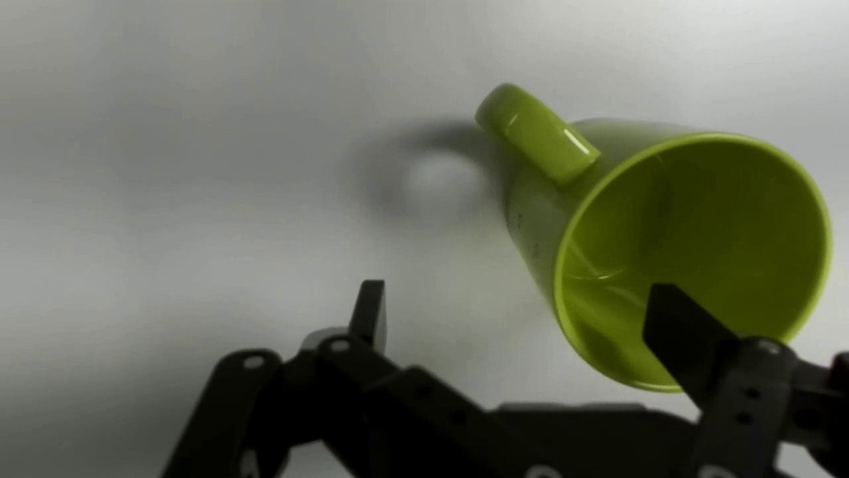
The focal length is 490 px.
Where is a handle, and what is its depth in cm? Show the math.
Location: (537, 133)
Edges: (488, 95), (585, 171)
Size in the image = √((585 − 488)² + (171 − 95)²) = 123 px
Physical size ≈ 4.5 cm
Depth = focal length × physical size / size in the image = 490 × 4.5 / 123 = 17.9 cm
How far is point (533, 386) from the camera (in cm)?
26.9
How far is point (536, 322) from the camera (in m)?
0.257
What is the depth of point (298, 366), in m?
0.116
